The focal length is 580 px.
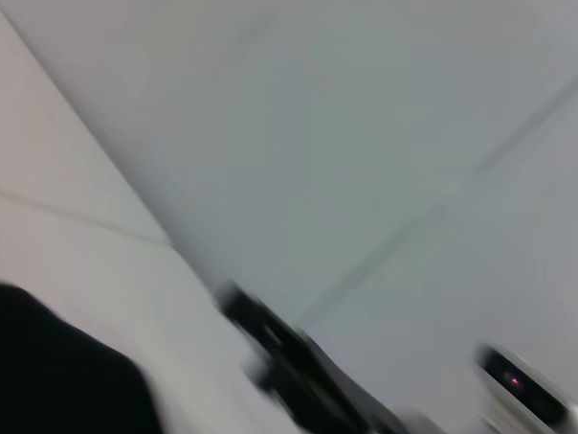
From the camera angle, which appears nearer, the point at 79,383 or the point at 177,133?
the point at 79,383

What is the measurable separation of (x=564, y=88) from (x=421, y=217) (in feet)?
0.743

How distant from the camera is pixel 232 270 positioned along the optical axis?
0.785 meters

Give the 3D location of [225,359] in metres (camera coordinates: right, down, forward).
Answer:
(-0.070, 0.156, 0.640)

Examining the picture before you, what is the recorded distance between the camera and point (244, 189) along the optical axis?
78.9 cm

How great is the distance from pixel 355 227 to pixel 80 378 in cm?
44.6

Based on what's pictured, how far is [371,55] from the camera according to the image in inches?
29.88

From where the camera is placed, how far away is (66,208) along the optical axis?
57.1 cm

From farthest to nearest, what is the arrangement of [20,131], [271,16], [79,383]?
[271,16] > [20,131] > [79,383]

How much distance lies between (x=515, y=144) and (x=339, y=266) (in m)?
0.263

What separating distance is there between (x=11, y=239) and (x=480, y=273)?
1.725 feet

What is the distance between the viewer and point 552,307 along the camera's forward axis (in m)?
0.702

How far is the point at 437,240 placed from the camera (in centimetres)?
73.1

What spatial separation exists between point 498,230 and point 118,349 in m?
0.477

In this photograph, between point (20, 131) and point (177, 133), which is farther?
point (177, 133)

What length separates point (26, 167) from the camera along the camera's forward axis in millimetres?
559

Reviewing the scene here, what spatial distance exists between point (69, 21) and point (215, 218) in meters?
0.367

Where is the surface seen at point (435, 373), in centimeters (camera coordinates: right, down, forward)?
(18.0, 19.1, 72.1)

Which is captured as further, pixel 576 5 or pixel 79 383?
pixel 576 5

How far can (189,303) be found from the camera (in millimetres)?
675

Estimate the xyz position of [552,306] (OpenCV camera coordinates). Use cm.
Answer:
(31.2, 10.6, 70.2)

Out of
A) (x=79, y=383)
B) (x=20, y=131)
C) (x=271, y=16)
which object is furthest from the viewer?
(x=271, y=16)

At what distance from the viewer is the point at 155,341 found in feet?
1.715
